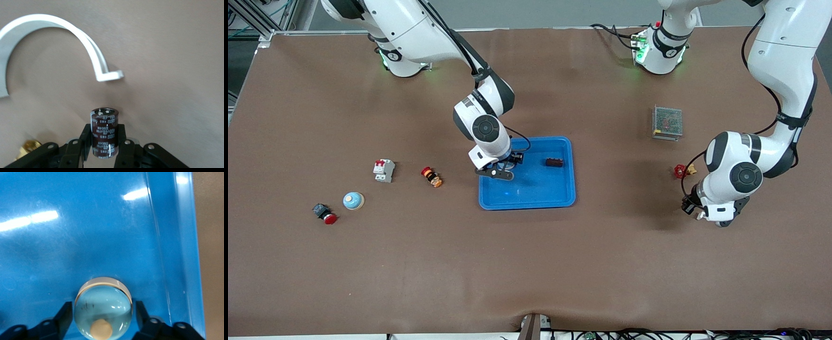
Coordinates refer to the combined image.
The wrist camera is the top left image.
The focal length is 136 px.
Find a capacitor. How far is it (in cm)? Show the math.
Position in the image: (104, 132)
Edge pixels: (104, 107), (104, 158)
Size in pixels = 158 − 107 = 51 px
Physical size ≈ 5.2 cm
Depth = focal length × physical size ÷ size in pixels = 136 × 5.2 ÷ 51 = 13.9 cm
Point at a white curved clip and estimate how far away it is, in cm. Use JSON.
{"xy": [80, 38], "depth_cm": 15.1}
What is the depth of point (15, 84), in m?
0.198
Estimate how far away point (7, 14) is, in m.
0.185
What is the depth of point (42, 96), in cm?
19.3
